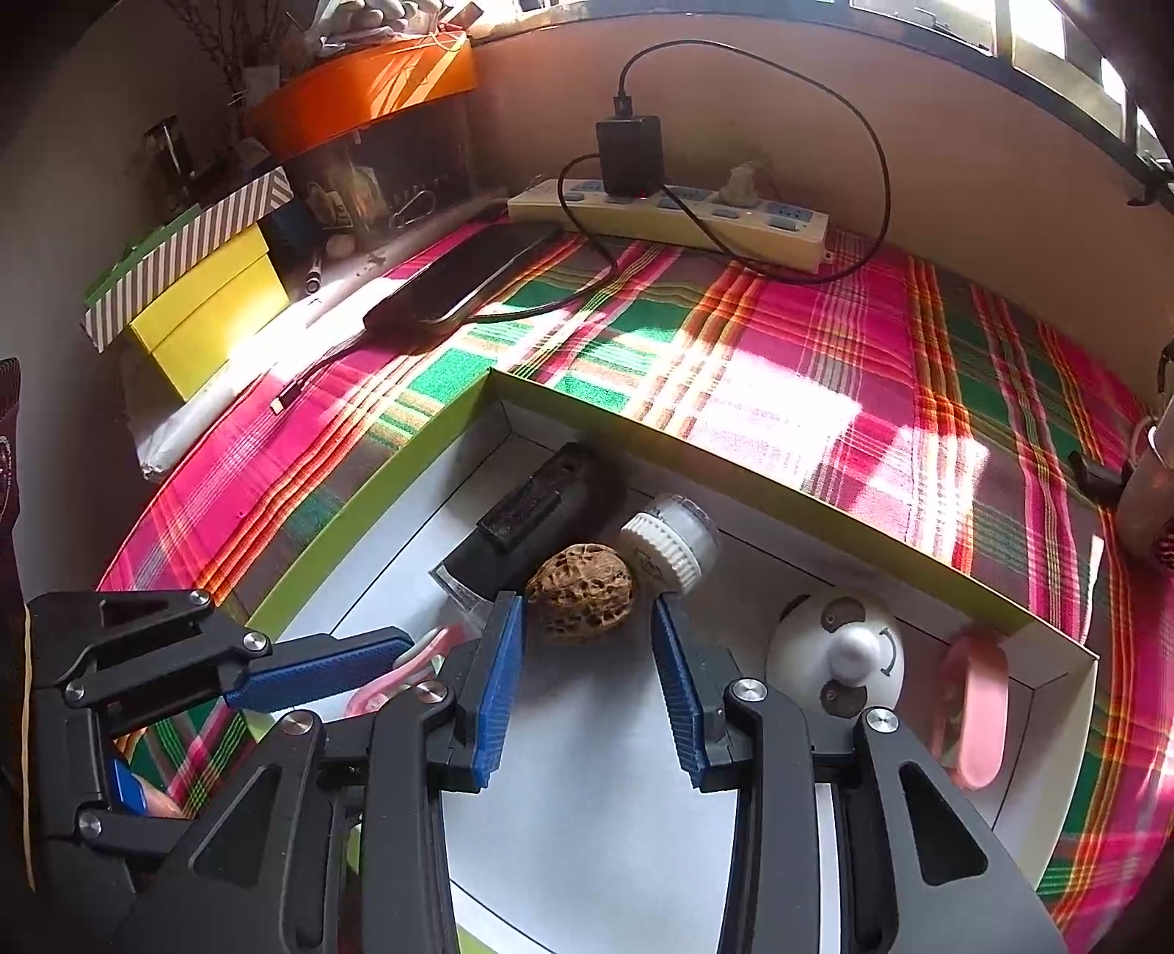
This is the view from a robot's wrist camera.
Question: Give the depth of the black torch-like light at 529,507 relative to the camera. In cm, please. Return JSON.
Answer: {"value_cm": 13.7}

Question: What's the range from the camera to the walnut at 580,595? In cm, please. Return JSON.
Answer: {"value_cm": 11.4}

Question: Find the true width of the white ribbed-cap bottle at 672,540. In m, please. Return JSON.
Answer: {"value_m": 0.027}

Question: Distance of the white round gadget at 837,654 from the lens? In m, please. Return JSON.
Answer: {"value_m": 0.099}

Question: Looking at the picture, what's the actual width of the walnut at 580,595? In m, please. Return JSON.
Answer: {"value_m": 0.028}

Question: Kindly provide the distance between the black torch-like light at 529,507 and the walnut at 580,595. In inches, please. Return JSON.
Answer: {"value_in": 1.4}

